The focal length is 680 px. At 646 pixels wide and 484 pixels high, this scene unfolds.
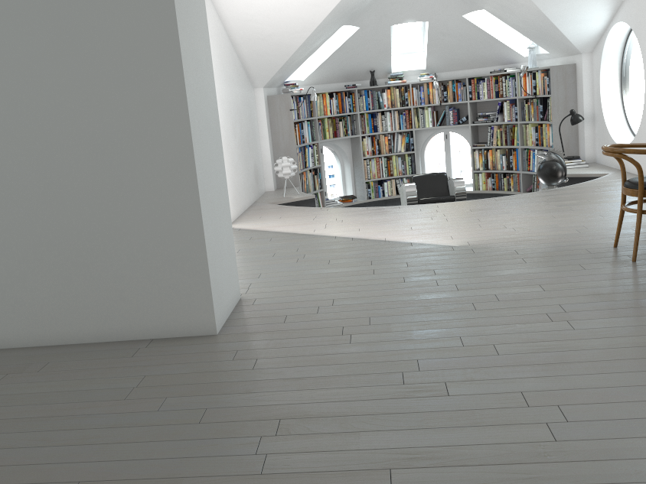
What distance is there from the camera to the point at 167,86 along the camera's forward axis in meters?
3.48

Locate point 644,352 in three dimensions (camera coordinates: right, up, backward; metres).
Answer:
(1.38, -0.48, -2.99)

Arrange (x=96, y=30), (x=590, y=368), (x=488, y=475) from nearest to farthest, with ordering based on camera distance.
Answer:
(x=488, y=475) → (x=590, y=368) → (x=96, y=30)

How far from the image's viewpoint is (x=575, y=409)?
2549 millimetres

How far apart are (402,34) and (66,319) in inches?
855

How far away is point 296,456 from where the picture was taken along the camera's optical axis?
2.40 metres

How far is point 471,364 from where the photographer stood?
3038 millimetres

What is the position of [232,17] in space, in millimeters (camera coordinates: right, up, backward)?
(-1029, 2554, -7586)

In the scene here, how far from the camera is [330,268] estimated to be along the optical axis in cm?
496

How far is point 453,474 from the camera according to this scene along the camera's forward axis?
7.22 ft

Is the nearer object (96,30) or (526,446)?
(526,446)

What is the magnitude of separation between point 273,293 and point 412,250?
4.38 feet

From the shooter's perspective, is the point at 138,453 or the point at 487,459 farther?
the point at 138,453

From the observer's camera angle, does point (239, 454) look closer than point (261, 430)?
Yes

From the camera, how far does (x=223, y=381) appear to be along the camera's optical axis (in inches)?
122

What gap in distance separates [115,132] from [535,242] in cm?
319

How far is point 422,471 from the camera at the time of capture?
7.32 ft

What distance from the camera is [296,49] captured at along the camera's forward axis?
332 inches

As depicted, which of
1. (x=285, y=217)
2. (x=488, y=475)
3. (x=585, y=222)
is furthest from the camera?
(x=285, y=217)

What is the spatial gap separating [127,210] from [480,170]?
8464mm

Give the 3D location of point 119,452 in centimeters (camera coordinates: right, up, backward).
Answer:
(-76, -78, -254)

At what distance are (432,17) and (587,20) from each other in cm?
255

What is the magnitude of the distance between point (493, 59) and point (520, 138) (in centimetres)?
139
